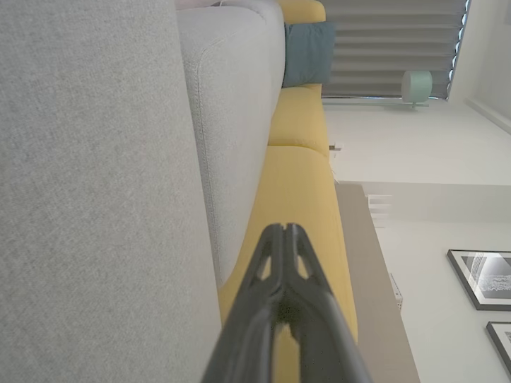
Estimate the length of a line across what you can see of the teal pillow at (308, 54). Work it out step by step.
Real size ≈ 42.8 cm
Edge pixels: (307, 82), (310, 23)
Size in the image = √((310 − 307)² + (82 − 23)²) = 59 px
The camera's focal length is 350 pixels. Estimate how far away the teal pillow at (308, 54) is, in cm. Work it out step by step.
Distance from the camera = focal length × real size ÷ size in the image = 350 × 42.8 ÷ 59 = 253.9 cm
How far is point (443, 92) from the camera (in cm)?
375.4
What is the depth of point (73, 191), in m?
0.189
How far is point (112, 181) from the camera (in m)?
0.226
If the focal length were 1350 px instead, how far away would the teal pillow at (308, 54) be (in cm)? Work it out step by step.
Distance from the camera = focal length × real size ÷ size in the image = 1350 × 42.8 ÷ 59 = 979.3 cm
